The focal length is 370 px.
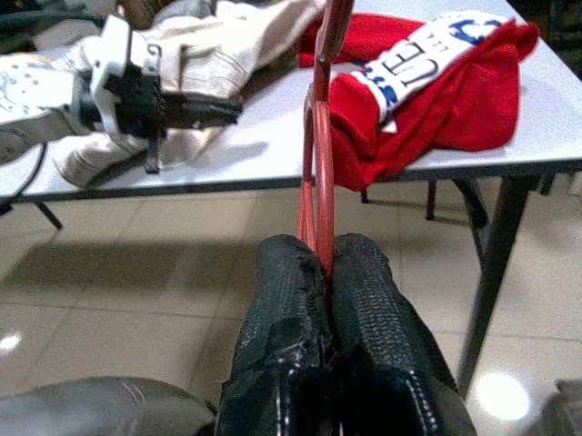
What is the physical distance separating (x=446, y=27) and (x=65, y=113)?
0.375 m

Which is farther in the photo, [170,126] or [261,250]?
[170,126]

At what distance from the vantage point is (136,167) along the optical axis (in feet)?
1.443

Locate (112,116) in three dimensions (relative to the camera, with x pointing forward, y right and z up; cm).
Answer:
(32.9, -15.8, 8.9)

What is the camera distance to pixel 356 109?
0.338 m

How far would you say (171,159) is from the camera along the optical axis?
43.5 centimetres

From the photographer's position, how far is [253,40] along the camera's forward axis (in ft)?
1.604

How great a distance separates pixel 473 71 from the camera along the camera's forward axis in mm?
343

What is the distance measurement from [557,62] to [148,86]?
47.1cm

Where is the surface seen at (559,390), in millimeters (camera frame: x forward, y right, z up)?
(496, 368, -237)

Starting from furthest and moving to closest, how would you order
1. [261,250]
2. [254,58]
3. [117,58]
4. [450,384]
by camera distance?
1. [254,58]
2. [117,58]
3. [261,250]
4. [450,384]

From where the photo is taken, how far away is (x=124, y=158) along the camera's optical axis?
0.443m

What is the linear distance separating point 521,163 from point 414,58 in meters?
0.138

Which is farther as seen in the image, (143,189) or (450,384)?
(143,189)

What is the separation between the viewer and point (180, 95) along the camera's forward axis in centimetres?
36.1

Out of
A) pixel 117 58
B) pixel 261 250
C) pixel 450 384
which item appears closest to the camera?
pixel 450 384

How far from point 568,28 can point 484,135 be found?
0.929 meters

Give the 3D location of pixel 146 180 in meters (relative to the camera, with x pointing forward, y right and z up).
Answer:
(0.417, -0.161, 0.040)

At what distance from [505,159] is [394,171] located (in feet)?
0.325

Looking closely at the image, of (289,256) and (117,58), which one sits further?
(117,58)

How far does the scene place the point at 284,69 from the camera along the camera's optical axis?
0.587 metres

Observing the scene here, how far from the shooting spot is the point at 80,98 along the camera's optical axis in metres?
0.334

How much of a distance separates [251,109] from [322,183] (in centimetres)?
45.1
